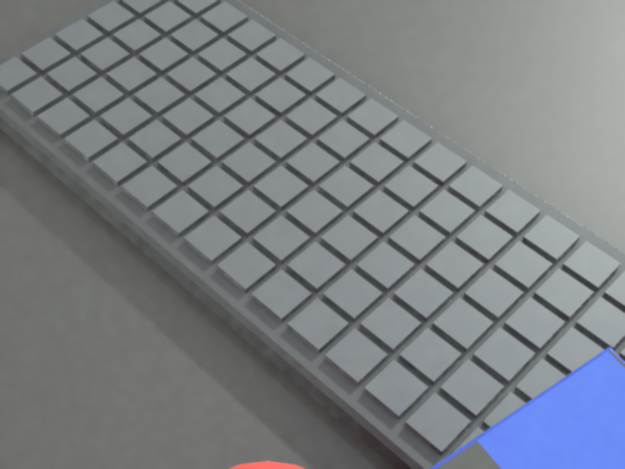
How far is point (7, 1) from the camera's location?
0.492 meters

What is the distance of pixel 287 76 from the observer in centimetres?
43.9

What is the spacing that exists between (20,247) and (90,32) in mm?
116

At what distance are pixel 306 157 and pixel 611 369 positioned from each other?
0.801ft

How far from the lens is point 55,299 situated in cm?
38.1

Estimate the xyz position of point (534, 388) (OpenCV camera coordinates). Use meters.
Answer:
(0.079, 0.054, 0.342)

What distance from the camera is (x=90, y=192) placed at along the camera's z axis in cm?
39.9

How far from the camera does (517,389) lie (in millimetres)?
343

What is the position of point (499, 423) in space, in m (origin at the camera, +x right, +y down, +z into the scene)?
(0.033, 0.033, 0.170)

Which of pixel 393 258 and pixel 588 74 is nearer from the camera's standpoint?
pixel 393 258

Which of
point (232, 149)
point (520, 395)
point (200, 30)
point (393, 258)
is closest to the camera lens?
point (520, 395)

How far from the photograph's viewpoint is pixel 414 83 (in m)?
0.462

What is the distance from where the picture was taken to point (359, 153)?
0.410 metres

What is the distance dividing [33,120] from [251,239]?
11.6cm

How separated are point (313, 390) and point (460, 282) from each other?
0.231 ft

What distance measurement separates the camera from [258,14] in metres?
0.469

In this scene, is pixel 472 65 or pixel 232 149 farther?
pixel 472 65

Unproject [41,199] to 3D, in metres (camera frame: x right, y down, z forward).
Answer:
(-0.115, -0.015, 0.412)

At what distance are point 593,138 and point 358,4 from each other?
0.140m

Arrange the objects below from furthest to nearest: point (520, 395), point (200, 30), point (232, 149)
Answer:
point (200, 30)
point (232, 149)
point (520, 395)

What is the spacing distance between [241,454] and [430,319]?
3.36 inches

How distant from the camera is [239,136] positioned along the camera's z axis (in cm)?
41.4
